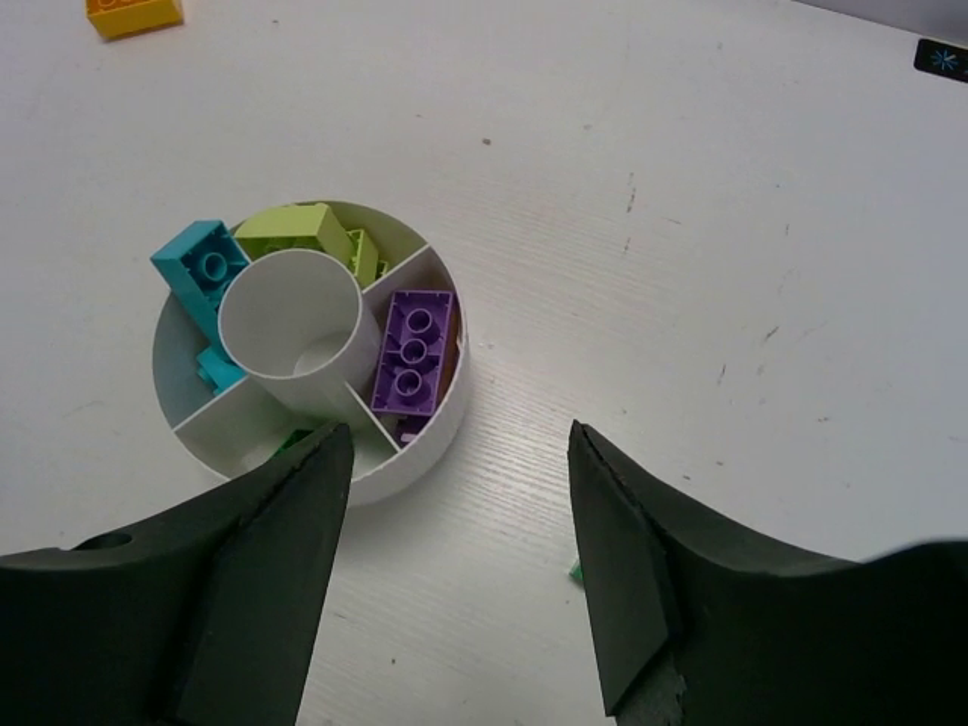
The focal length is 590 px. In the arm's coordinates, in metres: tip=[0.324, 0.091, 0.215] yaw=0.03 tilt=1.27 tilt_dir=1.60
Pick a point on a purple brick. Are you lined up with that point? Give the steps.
Purple brick: at (418, 321)
Spot straight below the gripper: (480, 534)
Error right in the picture ~ -0.029 m
Error up in the picture ~ 0.094 m
Picture right, in the arm's axes = (cos(yaw), sin(yaw)) = (cos(0.03), sin(0.03)) = (1.000, 0.030)
Picture up, in the arm's axes = (-sin(yaw), cos(yaw)) = (-0.030, 1.000)
Move = error right * picture right + error up * picture up = -0.029 * (1.000, 0.030) + 0.094 * (-0.030, 1.000) = (-0.032, 0.093) m
Target = tip + move = (0.324, 0.091) + (-0.032, 0.093) = (0.292, 0.184) m
Length of the move = sqrt((-0.032)**2 + 0.093**2) = 0.098 m
Lined up (within 0.02 m)? 0.098 >= 0.02, so no
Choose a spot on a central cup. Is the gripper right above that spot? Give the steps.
Central cup: at (297, 328)
Spot straight below the gripper: (480, 534)
Error right in the picture ~ -0.097 m
Error up in the picture ~ 0.099 m
Picture right, in the arm's axes = (cos(yaw), sin(yaw)) = (cos(0.03), sin(0.03)) = (1.000, 0.030)
Picture up, in the arm's axes = (-sin(yaw), cos(yaw)) = (-0.030, 1.000)
Move = error right * picture right + error up * picture up = -0.097 * (1.000, 0.030) + 0.099 * (-0.030, 1.000) = (-0.100, 0.096) m
Target = tip + move = (0.324, 0.091) + (-0.100, 0.096) = (0.224, 0.187) m
Length of the move = sqrt((-0.100)**2 + 0.096**2) = 0.139 m
Lined up (within 0.02 m)? 0.139 >= 0.02, so no
